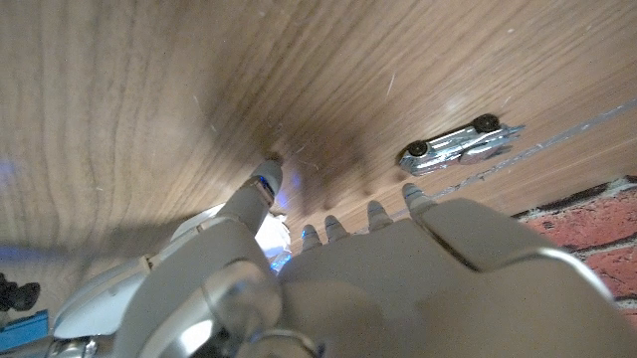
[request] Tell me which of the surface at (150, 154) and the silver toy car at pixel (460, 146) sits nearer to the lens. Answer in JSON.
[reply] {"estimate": "surface at (150, 154)"}
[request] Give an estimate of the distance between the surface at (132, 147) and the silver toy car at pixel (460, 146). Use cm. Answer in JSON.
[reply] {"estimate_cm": 20.4}
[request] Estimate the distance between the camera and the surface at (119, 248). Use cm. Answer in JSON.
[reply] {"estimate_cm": 21.9}
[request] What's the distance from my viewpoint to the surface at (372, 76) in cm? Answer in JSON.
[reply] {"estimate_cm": 11.0}
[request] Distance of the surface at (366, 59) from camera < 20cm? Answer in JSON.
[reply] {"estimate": true}
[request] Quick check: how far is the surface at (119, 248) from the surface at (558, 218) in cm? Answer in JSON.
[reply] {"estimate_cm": 61.4}
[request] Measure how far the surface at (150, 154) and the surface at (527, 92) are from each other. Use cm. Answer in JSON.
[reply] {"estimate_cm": 23.1}
